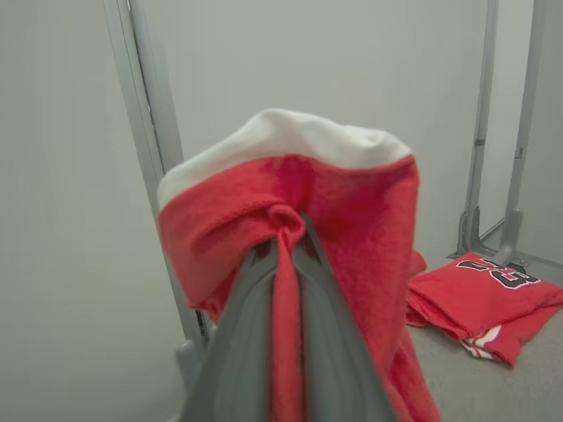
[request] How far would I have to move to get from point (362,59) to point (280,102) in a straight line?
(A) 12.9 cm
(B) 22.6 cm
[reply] B
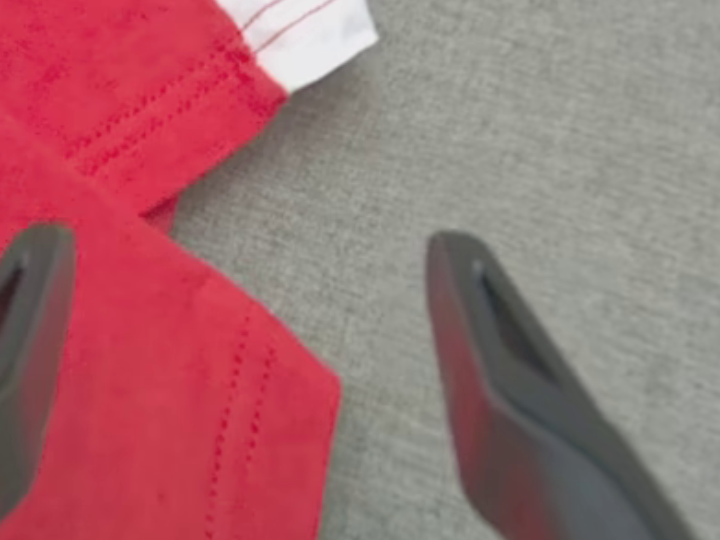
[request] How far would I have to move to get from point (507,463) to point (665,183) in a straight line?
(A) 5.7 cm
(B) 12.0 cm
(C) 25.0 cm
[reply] B
